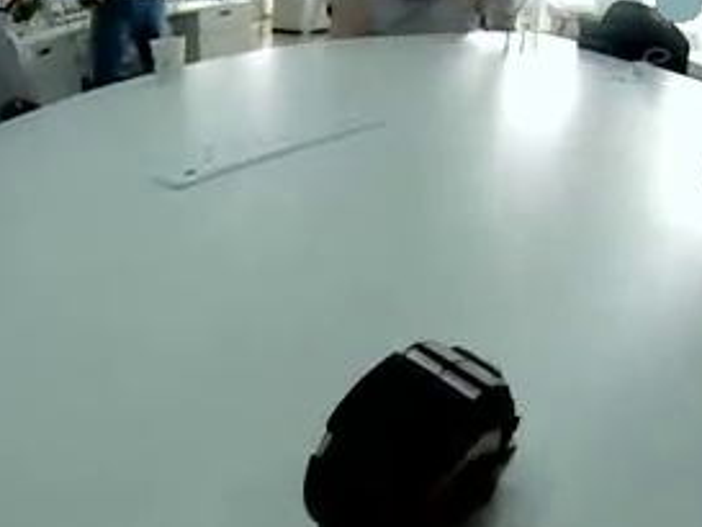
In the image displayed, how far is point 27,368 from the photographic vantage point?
30.6cm

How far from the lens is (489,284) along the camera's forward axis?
389mm

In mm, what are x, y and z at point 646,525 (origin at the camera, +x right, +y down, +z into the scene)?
(141, 121, 212)

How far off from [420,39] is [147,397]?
1.427 meters

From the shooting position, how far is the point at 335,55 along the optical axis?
3.881ft

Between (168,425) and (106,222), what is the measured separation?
0.907ft

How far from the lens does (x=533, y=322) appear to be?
352mm

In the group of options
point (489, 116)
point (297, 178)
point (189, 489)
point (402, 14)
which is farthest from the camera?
point (402, 14)

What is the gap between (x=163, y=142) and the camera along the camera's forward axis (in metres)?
0.669

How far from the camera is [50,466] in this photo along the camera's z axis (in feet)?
0.794

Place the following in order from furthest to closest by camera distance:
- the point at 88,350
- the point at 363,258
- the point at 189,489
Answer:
the point at 363,258, the point at 88,350, the point at 189,489

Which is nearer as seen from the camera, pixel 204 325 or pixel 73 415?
pixel 73 415

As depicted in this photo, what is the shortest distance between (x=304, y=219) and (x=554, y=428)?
28.1 cm

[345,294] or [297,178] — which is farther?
[297,178]

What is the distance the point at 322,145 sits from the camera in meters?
0.642

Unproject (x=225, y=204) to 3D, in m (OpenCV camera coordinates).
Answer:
(-0.117, -0.058, 0.502)

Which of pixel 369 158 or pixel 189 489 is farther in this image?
pixel 369 158

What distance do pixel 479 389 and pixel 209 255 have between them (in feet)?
0.951

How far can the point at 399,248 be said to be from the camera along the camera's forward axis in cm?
43.0

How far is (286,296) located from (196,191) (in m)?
0.214

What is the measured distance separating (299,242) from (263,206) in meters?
0.079

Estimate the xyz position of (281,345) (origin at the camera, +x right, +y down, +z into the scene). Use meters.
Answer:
(-0.042, 0.049, 0.326)

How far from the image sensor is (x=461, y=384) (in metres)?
0.178
